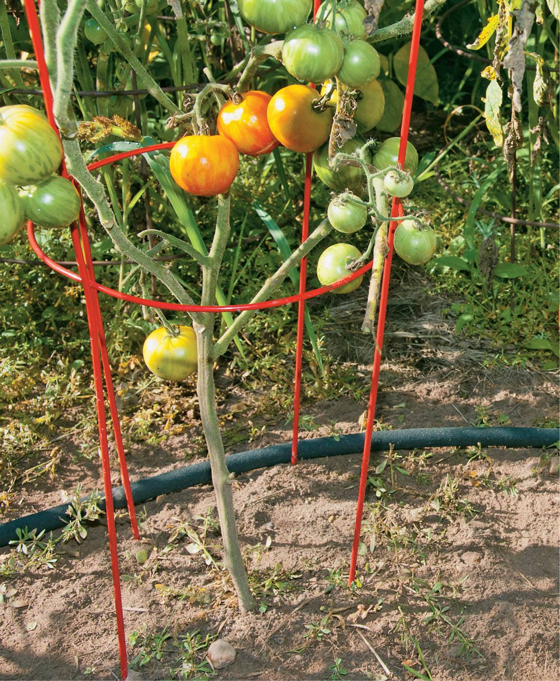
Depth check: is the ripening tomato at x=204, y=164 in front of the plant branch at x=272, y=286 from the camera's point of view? Yep
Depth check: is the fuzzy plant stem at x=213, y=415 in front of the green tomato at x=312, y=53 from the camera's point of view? Nope
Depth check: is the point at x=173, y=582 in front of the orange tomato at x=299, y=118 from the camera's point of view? Nope
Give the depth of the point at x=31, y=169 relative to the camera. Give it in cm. Around 90 cm
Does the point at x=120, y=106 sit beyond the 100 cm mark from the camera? Yep
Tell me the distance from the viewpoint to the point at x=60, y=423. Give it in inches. Around 60 in
